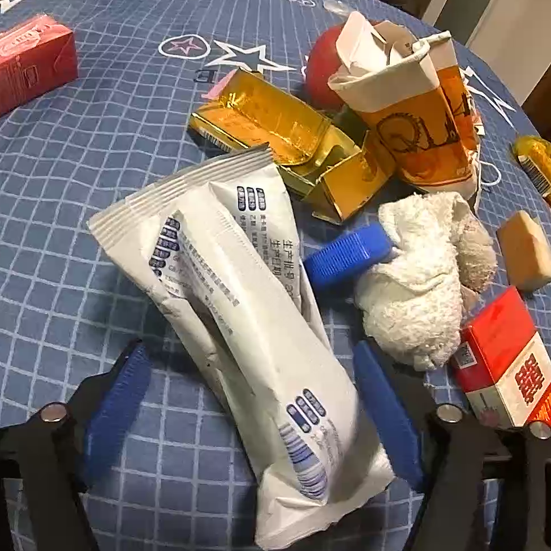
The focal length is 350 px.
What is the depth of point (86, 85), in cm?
19.3
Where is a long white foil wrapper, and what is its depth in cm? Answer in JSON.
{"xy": [247, 314], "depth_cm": 9.2}
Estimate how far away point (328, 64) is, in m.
0.179
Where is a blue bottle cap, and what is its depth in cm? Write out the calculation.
Pixel: (346, 257)
Edge pixels: (309, 279), (386, 233)
Apparent size = sqrt((386 - 309)^2 + (279 - 233)^2) = 90 px
Physical size: about 3.4 cm
Depth = focal length * physical size / apparent size = 350 * 3.4 / 90 = 13.2 cm
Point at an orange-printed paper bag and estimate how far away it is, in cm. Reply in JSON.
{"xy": [417, 121], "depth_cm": 14.2}
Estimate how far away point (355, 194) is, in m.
0.156
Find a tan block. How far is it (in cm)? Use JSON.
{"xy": [527, 252], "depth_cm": 16.8}
